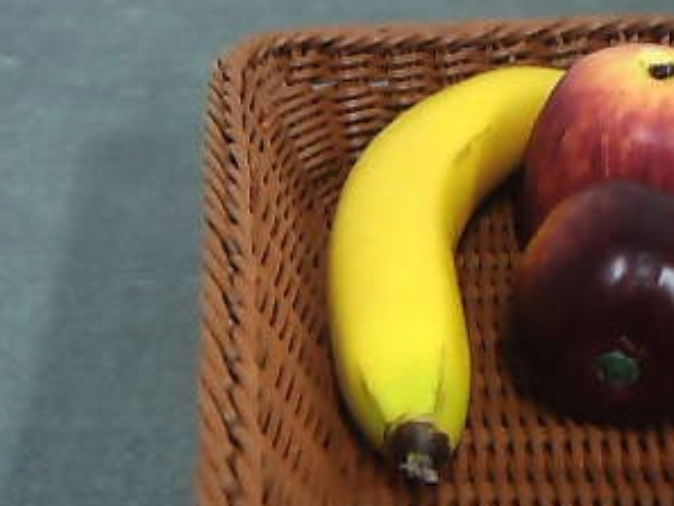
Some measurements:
quick q: the dark maroon fruit located at (x=632, y=307) under 400 millimetres from the cam? Write 1 for yes and 0 for no.
1
For this image, determine the depth of the yellow banana located at (x=405, y=246). In millimeters, please.
around 292 millimetres
Order the spot at (x=116, y=55) and the red-orange apple located at (x=643, y=125) by distance to the camera: which is closest?
the red-orange apple located at (x=643, y=125)
How far away does the spot at (x=420, y=273) sit from the point where this was shot, in millimeters?
around 283 millimetres
Estimate how far from the lens the spot at (x=477, y=318) is. In millimeters, please.
around 332 millimetres
